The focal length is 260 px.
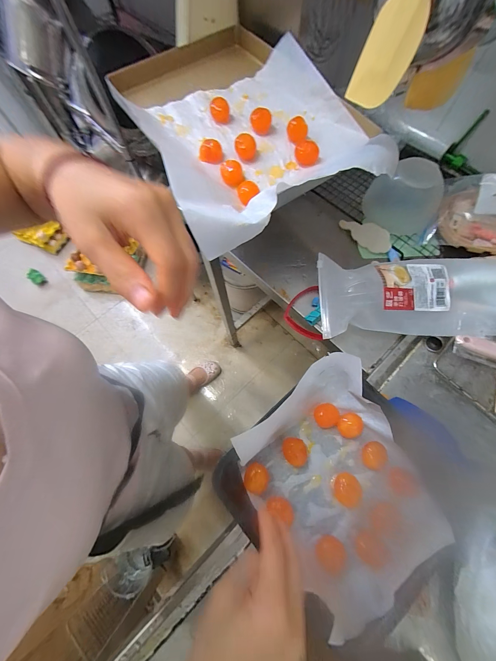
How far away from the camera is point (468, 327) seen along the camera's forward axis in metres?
0.384

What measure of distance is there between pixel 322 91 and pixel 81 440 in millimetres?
542

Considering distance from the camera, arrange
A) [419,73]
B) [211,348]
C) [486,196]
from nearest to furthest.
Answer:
[419,73]
[486,196]
[211,348]

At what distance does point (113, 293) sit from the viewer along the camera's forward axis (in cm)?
141.2

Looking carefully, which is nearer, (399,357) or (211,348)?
(399,357)

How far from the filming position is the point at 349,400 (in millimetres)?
356

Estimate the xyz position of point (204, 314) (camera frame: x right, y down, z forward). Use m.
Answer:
(-0.227, -0.086, 1.371)

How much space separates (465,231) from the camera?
429mm

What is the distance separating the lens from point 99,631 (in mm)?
698

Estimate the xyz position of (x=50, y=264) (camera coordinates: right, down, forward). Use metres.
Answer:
(-1.140, -0.379, 1.513)

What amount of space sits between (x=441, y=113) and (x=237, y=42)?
0.389 meters

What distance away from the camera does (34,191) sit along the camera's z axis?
24.9cm

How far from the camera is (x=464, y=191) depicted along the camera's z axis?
44.4 centimetres

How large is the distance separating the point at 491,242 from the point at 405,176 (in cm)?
17.2

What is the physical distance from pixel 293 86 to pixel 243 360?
1.037 metres

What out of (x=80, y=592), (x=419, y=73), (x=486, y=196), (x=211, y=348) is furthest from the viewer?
(x=211, y=348)

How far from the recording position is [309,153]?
356mm

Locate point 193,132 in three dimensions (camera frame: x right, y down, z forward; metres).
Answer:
(-0.083, -0.303, 0.400)

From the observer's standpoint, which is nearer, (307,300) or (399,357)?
(399,357)

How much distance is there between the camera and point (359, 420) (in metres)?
0.341

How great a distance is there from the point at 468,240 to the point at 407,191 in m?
0.128

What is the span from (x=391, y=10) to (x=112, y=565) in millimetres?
1486

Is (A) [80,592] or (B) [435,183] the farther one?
(A) [80,592]
